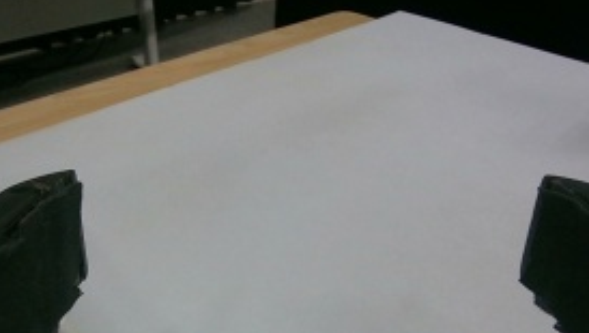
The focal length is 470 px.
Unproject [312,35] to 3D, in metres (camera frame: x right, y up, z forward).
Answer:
(0.024, 0.181, 0.654)

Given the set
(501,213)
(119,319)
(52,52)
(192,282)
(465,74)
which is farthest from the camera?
(52,52)

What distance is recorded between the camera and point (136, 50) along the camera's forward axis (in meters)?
2.16

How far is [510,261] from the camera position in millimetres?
287

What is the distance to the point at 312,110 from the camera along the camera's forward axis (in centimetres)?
42.8

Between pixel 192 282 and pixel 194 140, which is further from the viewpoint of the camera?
pixel 194 140

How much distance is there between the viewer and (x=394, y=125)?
41.6cm

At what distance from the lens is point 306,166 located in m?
0.35

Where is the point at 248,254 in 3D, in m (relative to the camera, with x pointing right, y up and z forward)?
(-0.028, -0.052, 0.272)

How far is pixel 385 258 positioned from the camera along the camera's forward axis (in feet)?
0.92

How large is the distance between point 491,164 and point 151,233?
0.26m

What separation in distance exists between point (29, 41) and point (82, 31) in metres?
0.24

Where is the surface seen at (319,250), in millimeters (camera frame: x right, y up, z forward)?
(14, -50, 281)

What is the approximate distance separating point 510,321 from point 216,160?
218 mm

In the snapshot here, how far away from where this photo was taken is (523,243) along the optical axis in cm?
30.1

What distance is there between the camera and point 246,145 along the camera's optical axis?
0.37m

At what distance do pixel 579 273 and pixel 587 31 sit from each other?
3.018 ft

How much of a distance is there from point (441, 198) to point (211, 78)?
26.0cm

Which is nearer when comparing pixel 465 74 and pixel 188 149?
pixel 188 149

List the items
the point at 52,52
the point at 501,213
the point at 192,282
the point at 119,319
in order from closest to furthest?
the point at 119,319, the point at 192,282, the point at 501,213, the point at 52,52

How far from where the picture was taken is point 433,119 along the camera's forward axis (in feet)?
1.41

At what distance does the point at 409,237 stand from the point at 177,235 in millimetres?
144

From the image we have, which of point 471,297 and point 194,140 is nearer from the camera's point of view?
point 471,297
